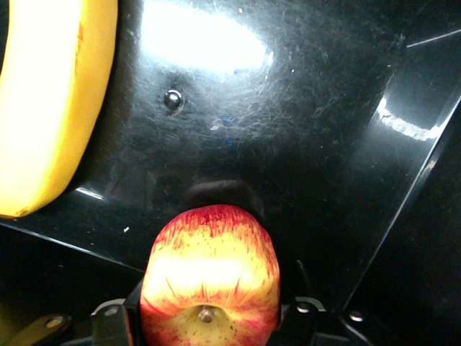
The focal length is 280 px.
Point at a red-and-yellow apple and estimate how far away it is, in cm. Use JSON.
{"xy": [210, 277], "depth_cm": 11.3}
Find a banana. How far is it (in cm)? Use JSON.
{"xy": [50, 109], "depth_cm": 12.2}
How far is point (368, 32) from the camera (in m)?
0.147
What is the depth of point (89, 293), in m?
0.160
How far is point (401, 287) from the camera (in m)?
0.153
